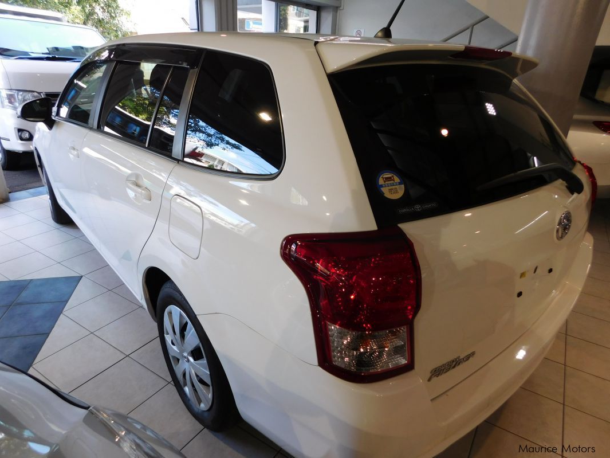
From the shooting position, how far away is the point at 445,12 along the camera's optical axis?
26.6ft

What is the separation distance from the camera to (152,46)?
173cm

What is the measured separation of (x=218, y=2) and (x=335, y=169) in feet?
22.4

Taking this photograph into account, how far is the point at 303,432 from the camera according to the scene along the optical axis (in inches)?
40.9

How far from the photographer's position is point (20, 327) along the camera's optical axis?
7.36ft

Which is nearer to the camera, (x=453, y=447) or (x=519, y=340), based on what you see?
(x=519, y=340)

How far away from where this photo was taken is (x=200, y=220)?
1.23m

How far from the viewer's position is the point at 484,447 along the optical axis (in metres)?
1.59

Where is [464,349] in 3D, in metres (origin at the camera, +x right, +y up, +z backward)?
(0.43, -0.32, -1.08)

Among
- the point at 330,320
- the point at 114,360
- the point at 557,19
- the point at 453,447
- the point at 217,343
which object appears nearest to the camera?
the point at 330,320

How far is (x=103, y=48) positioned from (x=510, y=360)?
2406 mm

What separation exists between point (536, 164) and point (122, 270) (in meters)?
1.78

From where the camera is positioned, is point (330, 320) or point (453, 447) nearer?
point (330, 320)

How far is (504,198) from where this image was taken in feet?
3.72

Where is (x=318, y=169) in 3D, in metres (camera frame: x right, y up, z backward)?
(0.03, 0.14, -0.96)

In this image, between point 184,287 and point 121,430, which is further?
point 184,287

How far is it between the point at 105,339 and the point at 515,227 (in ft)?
6.63

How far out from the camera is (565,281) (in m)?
1.50

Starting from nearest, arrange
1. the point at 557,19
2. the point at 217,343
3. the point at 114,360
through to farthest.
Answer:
the point at 217,343
the point at 114,360
the point at 557,19

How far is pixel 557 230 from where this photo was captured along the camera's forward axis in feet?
4.12

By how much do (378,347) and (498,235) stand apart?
1.45 ft

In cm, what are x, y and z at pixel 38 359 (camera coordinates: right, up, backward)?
(-132, -65, -200)

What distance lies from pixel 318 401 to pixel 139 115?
1.37 metres
